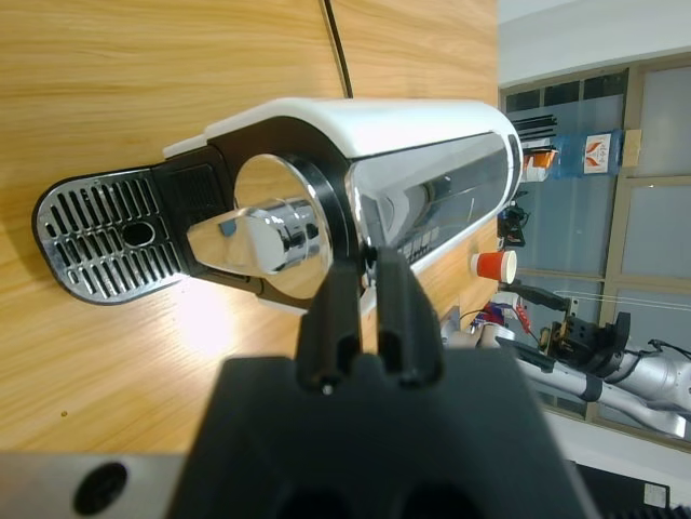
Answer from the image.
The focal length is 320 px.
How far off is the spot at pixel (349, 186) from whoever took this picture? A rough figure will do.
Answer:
Approximately 118 millimetres.
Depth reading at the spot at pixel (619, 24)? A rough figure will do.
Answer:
The depth is 1701 millimetres.
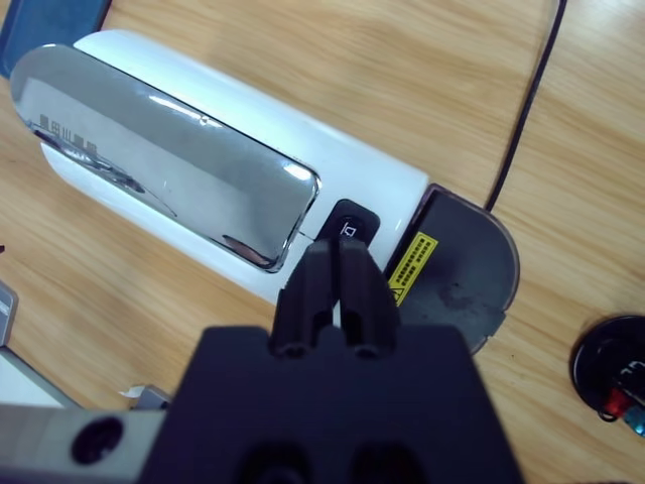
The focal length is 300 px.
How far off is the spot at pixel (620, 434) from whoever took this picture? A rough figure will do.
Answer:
Approximately 315 millimetres.
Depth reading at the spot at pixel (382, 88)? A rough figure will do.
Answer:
The depth is 326 millimetres.
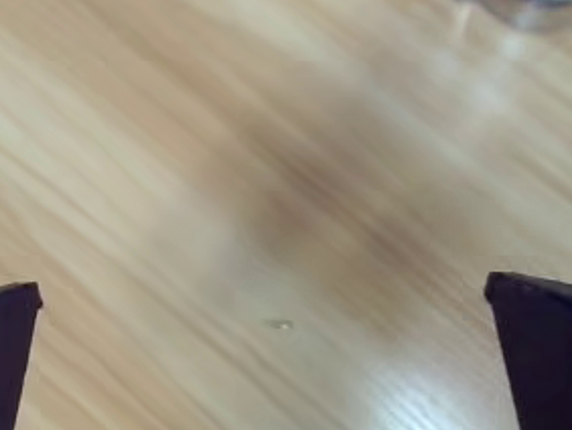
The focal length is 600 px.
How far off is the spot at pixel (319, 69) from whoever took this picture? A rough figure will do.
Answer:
Approximately 292 millimetres.
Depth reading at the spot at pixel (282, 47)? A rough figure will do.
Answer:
The depth is 295 millimetres.
